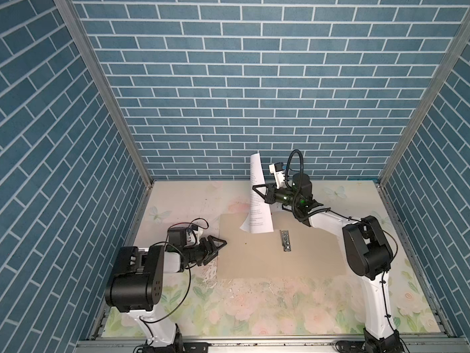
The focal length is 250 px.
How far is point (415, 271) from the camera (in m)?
0.966
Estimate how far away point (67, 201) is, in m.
0.733
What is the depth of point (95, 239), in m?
0.863
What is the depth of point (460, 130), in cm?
80.6
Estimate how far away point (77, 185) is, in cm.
77.6
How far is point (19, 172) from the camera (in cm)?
58.3
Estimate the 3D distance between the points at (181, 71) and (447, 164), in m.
0.992
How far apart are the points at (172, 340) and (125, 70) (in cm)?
88.9
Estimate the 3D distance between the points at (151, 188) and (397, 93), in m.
1.166
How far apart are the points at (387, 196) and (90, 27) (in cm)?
138.3
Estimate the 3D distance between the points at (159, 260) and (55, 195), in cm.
41.1
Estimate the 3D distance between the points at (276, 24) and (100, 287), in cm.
107.4
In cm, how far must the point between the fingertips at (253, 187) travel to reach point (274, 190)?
11.2
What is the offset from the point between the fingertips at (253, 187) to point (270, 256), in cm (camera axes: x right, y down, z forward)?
6.6, 26.6, 1.9
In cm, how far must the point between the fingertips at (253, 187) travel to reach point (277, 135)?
29.3
